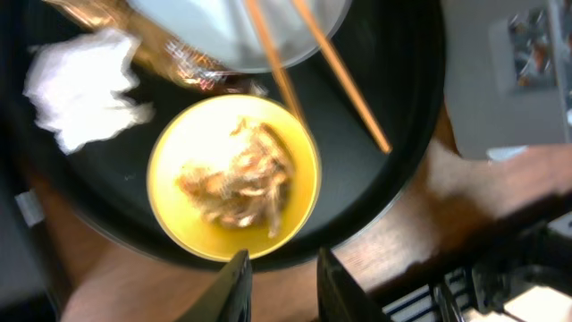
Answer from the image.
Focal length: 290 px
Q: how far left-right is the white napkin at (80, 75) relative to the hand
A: 0.135 m to the left
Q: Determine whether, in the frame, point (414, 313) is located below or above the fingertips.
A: below
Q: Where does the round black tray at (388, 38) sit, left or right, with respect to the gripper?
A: right
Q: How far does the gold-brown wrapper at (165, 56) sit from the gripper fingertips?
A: 0.171 m
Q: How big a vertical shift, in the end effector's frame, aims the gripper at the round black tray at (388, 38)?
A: 0.056 m up
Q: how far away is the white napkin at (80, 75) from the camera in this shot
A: 0.189 m
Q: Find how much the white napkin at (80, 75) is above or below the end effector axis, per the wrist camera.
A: 0.040 m up
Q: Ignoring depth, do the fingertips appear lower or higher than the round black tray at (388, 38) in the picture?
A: lower
